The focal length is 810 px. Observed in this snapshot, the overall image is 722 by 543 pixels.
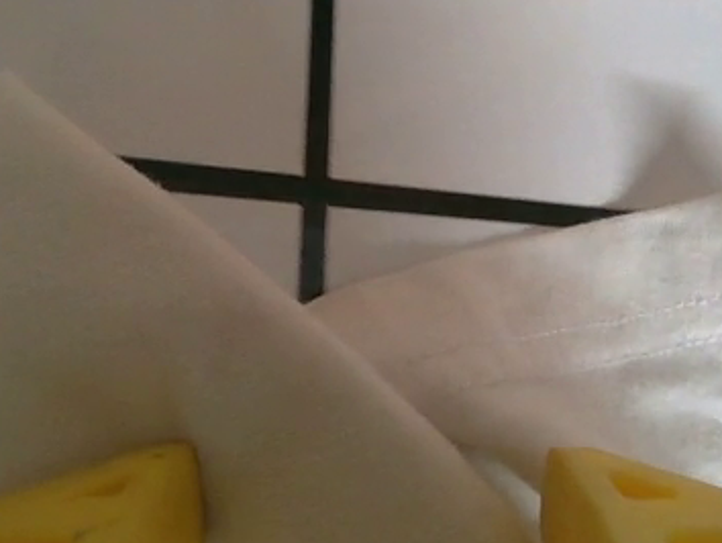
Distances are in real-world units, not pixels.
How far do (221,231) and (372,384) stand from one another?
2.8 cm

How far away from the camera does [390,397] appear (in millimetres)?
96

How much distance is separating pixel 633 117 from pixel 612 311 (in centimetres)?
3.4

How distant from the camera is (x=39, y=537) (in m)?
0.074

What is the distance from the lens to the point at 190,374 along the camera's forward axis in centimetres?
9.1

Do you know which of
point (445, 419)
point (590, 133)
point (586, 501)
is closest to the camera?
point (586, 501)

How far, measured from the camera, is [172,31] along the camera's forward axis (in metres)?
0.102

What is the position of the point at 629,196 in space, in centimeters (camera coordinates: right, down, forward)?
(4.4, -1.2, 13.2)

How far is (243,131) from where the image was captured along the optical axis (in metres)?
0.105

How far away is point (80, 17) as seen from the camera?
0.097 metres

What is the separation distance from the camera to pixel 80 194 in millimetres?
89

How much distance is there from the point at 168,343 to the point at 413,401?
34 millimetres

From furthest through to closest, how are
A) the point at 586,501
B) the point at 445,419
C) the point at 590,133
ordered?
the point at 590,133 → the point at 445,419 → the point at 586,501

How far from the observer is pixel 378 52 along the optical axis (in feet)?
0.374

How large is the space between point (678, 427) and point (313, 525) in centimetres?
6.0

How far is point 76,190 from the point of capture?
0.089 meters

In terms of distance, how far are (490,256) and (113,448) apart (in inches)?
2.30

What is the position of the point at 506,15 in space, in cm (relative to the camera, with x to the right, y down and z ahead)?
(2.3, -4.0, 12.4)

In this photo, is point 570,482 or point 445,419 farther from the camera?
point 445,419

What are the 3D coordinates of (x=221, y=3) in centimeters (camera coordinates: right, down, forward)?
(-1.9, -3.6, 10.5)

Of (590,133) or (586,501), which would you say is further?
(590,133)

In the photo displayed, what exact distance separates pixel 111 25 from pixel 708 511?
0.281 ft

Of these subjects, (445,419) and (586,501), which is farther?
(445,419)
